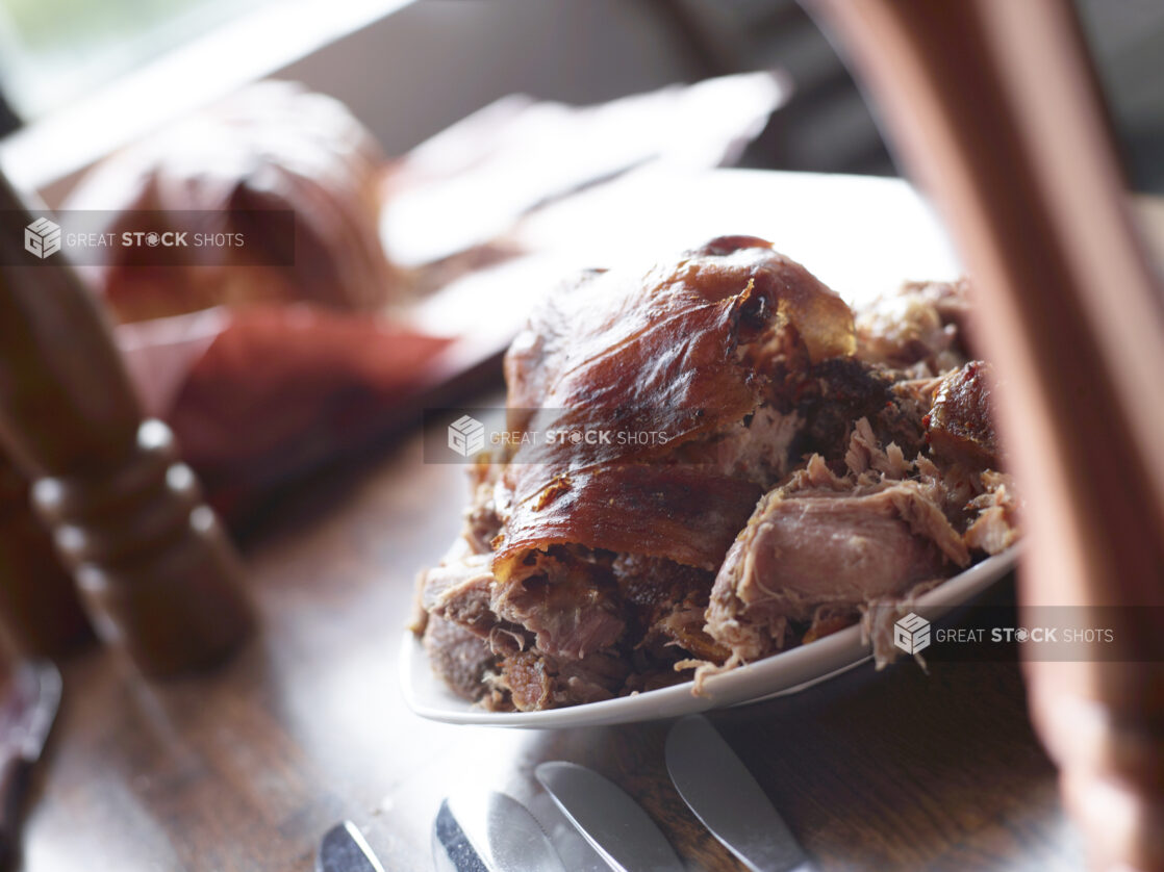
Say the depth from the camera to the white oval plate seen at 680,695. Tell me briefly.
It's about 555 millimetres away.
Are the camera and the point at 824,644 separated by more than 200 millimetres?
Yep.
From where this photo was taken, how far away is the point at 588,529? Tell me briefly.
Estimated at 580 millimetres.
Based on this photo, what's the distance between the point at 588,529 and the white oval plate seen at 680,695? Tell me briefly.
Estimated: 74 millimetres.
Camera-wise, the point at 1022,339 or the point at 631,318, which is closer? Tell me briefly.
Pretty sure it's the point at 1022,339.
